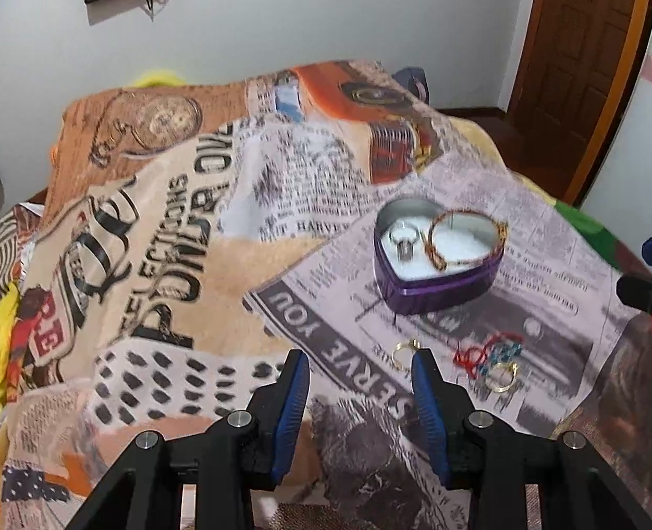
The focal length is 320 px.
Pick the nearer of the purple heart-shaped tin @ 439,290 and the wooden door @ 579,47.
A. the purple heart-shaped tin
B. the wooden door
A
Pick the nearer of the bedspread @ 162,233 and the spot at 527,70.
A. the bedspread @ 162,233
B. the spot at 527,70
A
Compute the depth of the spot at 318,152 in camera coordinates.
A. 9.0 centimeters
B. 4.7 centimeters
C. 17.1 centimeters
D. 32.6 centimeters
D
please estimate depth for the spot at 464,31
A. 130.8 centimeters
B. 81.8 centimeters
A
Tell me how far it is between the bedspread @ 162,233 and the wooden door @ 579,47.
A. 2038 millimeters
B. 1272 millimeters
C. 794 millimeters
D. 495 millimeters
A
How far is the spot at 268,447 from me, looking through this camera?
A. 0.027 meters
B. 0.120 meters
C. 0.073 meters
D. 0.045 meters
C
